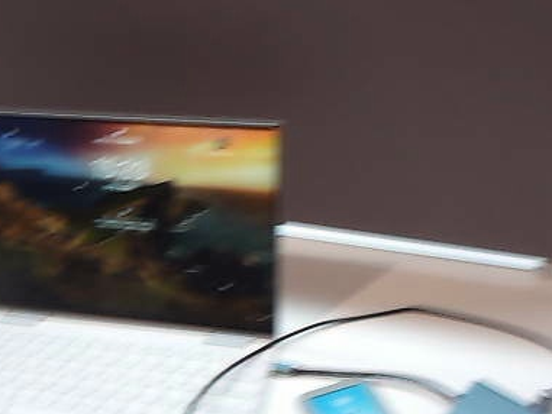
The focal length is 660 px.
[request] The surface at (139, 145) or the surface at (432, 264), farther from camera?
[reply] the surface at (432, 264)
